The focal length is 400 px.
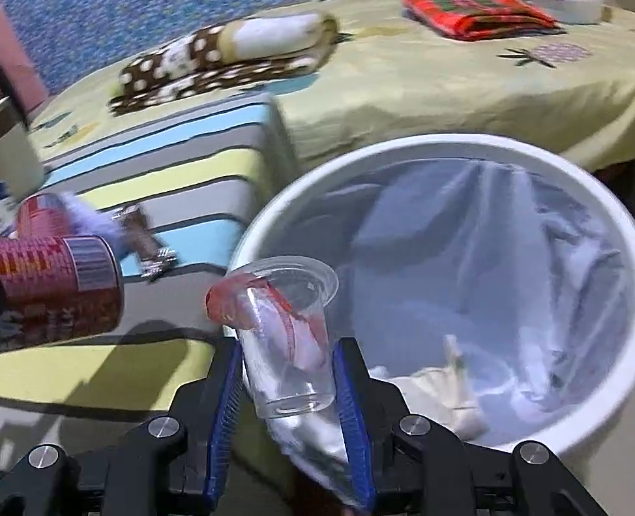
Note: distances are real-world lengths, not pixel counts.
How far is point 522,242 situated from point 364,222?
0.405 feet

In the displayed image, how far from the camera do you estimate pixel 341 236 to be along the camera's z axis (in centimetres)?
30.6

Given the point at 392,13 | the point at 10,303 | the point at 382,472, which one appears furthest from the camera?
the point at 392,13

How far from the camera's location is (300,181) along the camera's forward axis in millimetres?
279

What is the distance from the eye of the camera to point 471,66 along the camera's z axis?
22.17 inches

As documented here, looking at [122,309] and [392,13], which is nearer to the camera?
[122,309]

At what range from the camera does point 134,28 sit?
122.7 cm

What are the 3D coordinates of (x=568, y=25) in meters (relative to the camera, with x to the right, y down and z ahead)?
(0.592, -0.522, 0.671)

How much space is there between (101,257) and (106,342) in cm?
8.3

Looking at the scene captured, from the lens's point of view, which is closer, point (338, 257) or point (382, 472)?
point (382, 472)

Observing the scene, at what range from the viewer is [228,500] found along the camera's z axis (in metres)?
0.19

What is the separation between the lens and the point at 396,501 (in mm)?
66

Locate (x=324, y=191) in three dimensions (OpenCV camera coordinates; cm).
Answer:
(0.6, -4.7, 28.4)

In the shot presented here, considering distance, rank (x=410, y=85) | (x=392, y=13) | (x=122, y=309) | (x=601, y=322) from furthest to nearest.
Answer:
(x=392, y=13)
(x=410, y=85)
(x=601, y=322)
(x=122, y=309)

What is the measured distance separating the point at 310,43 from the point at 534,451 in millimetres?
746

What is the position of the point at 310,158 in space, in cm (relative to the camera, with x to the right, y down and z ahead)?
(-1.0, -14.5, 57.3)

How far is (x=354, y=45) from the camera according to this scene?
2.467ft

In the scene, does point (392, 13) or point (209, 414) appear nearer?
point (209, 414)

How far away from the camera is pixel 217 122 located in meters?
0.42

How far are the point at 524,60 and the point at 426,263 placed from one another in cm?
48.3

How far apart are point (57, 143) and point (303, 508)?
95.3 centimetres

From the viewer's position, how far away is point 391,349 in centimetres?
31.9

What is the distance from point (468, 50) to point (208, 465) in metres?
0.74
